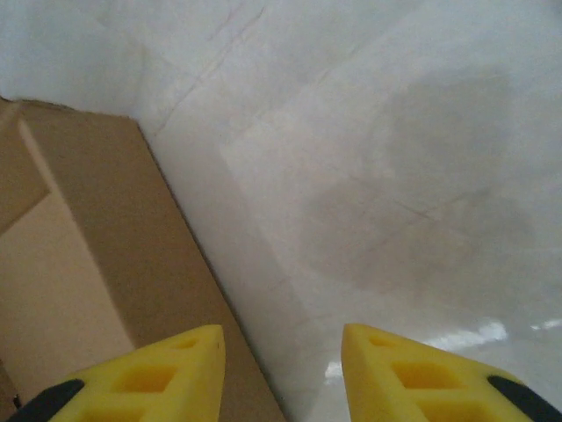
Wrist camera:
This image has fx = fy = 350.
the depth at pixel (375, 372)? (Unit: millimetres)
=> 66 millimetres
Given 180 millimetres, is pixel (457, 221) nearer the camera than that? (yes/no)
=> Yes
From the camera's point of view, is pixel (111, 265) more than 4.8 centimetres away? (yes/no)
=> Yes
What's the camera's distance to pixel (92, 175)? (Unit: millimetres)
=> 107 millimetres
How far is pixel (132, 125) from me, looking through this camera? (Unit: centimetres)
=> 12.8 centimetres
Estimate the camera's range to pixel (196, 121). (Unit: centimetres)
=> 12.1 centimetres
